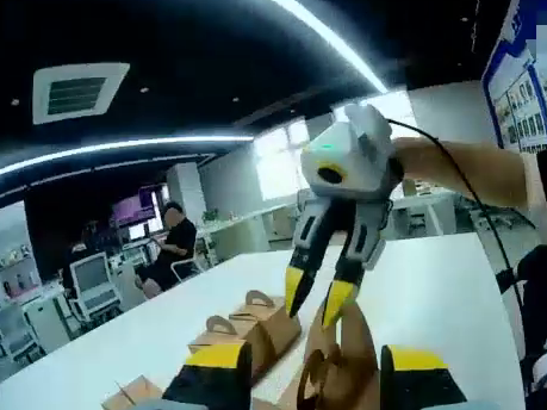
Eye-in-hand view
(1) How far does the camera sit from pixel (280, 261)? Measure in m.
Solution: 1.048 metres.
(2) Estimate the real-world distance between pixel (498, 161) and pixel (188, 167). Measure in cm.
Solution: 644.7 centimetres.
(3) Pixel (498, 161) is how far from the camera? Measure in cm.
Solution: 22.8 centimetres.
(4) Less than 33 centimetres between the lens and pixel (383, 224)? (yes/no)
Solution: Yes.
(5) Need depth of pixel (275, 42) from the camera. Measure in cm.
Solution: 231.2 centimetres.
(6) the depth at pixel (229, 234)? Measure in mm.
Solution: 4582 millimetres.
